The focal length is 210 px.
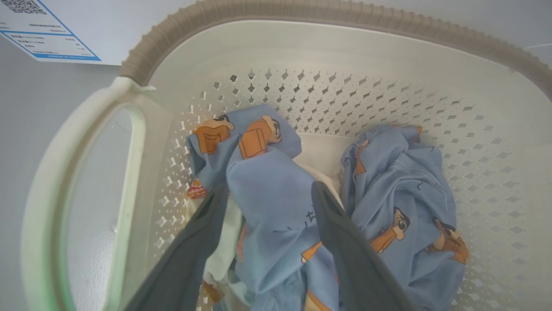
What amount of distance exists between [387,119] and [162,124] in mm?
190

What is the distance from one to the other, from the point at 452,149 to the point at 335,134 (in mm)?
109

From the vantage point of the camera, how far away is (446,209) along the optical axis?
172mm

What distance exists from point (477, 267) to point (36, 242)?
0.935 ft

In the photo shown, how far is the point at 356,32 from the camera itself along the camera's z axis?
0.413 ft

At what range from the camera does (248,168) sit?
11.9 cm

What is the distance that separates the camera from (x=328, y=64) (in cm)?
14.7

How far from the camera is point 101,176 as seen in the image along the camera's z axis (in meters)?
0.214

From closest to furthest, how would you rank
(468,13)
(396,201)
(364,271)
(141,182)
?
(364,271), (141,182), (468,13), (396,201)

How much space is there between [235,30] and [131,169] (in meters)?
0.088

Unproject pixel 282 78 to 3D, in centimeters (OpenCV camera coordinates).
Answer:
(0.6, -5.3, 15.7)

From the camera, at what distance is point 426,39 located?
0.129 metres

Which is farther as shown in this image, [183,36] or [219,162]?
[219,162]

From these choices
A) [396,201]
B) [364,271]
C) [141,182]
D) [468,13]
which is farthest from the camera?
[396,201]

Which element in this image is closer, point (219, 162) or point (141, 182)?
point (141, 182)

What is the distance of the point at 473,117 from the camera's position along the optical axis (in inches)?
6.77

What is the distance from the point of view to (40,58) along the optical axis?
199 millimetres

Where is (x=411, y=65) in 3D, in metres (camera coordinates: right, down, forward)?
(0.095, -0.059, 0.146)

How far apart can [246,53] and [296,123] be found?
97mm

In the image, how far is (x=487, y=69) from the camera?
0.138m

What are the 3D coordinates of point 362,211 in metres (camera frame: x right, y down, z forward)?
(0.074, 0.051, 0.179)

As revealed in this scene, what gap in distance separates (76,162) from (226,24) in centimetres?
9.0

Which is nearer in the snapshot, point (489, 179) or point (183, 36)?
point (183, 36)
